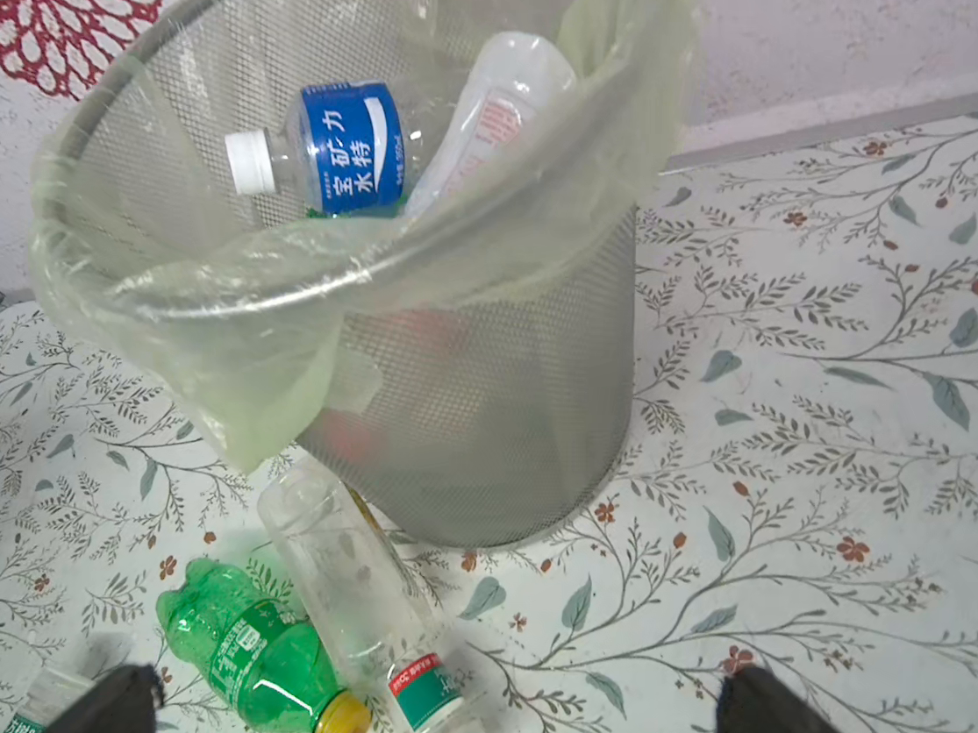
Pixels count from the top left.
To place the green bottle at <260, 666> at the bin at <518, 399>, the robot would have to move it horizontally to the right in the image.
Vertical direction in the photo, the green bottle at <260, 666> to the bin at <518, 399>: up.
